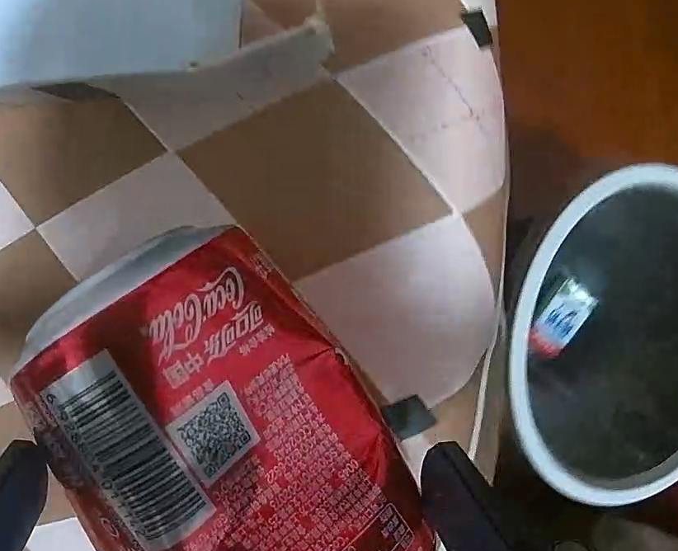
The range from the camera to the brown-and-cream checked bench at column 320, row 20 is 138mm.
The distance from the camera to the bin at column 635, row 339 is 454mm.
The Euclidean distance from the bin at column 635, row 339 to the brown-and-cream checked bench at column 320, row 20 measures 463mm.
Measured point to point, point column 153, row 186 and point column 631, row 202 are 345mm apart.
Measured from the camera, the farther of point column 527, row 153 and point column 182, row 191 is point column 527, row 153.
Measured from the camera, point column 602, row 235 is 427mm away.
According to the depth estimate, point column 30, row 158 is 138mm from the camera.
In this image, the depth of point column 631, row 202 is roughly 340mm.
